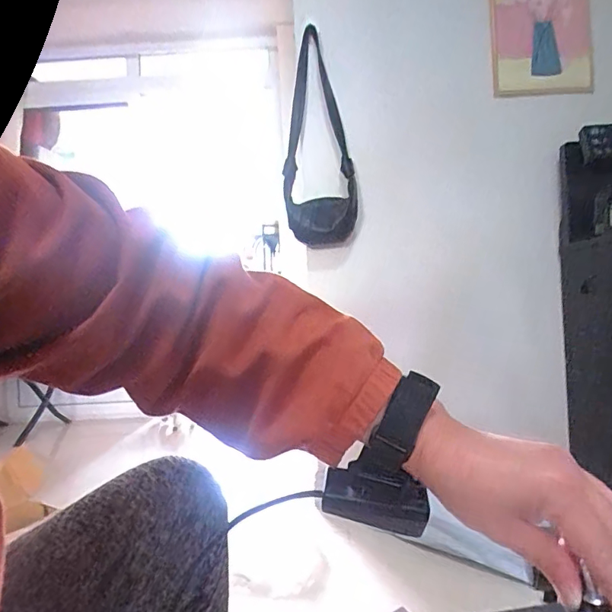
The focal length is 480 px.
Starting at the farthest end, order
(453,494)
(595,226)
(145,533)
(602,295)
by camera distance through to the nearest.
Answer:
(602,295) → (595,226) → (145,533) → (453,494)

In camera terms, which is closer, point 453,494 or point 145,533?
point 453,494

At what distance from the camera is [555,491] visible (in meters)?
0.256

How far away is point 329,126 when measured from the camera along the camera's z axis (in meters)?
1.317

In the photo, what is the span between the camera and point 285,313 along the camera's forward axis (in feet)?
1.048

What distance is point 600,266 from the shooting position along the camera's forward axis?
1339 millimetres

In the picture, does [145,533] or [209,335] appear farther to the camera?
[145,533]

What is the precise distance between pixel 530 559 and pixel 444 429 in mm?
82

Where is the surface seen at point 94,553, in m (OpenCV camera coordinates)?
(-0.173, 0.202, 0.391)

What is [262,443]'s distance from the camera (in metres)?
0.318

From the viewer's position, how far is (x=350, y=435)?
0.992 ft

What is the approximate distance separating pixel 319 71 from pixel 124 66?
1668 mm

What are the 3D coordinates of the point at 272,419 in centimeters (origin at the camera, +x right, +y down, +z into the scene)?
(-2.2, 7.2, 30.7)

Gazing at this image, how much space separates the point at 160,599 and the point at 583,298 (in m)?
1.419

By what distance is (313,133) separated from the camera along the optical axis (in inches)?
52.59

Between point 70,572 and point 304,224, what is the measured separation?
3.461 ft

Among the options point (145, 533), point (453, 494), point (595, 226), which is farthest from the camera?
point (595, 226)

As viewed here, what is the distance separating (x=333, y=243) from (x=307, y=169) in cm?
23.0

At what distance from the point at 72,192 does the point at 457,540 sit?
1092mm

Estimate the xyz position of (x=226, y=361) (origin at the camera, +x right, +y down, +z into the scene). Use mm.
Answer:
(-50, 35, 301)

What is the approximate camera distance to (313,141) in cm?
134.3

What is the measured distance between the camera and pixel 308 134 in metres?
1.332

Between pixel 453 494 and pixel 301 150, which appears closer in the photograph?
pixel 453 494
